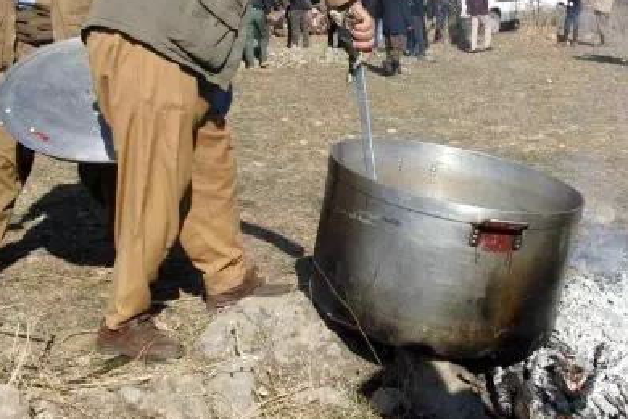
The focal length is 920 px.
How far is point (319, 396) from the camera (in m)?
3.195
